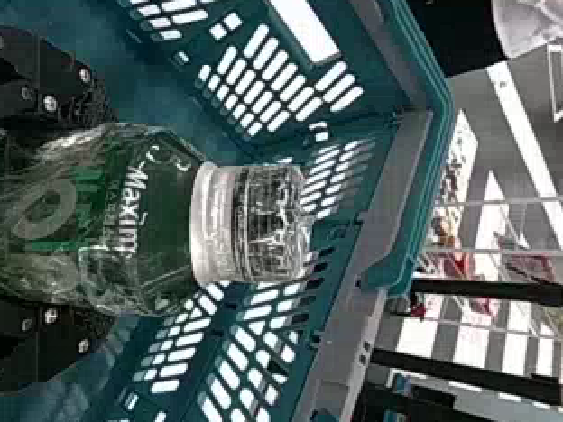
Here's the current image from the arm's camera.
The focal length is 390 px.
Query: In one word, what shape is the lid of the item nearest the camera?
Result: Cylindrical
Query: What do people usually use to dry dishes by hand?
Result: A tea towel
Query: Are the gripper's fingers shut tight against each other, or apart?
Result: Apart, around an item
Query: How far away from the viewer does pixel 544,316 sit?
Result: Close to 1737 mm.
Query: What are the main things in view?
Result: Gripper fingers, wrapped coffee jar, teal basket, shelving
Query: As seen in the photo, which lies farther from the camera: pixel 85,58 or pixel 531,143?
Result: Pixel 531,143 is the more distant one.
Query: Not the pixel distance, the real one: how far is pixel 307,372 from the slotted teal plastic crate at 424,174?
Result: 161 mm
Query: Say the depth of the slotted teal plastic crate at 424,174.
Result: Close to 289 mm.
